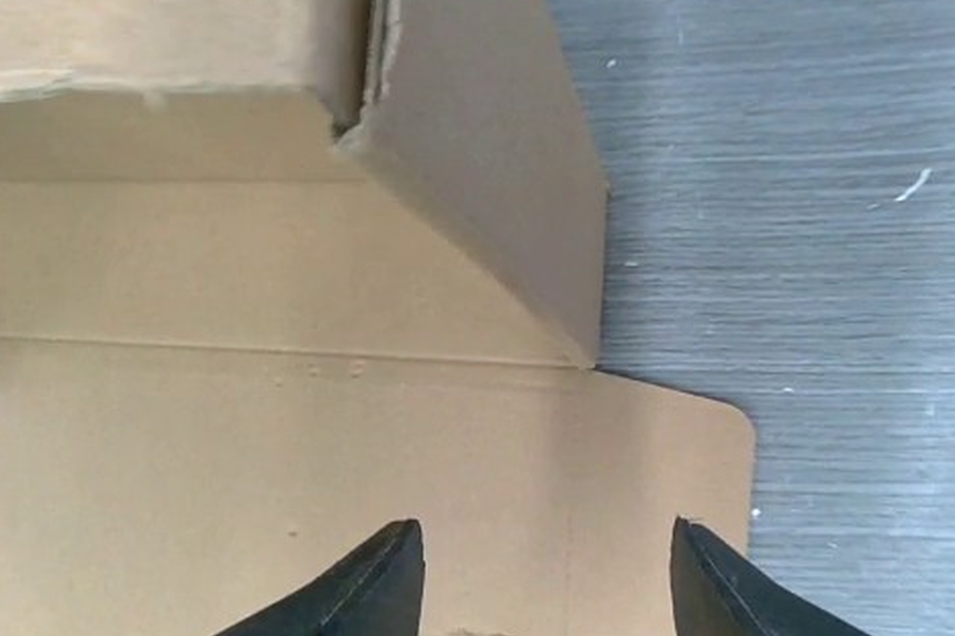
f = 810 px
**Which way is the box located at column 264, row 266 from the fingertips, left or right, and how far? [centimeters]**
left 10.1 cm

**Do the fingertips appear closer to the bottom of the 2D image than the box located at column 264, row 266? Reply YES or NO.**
YES

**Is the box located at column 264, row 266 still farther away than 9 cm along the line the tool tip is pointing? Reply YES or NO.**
YES

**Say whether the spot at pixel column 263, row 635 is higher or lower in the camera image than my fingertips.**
lower

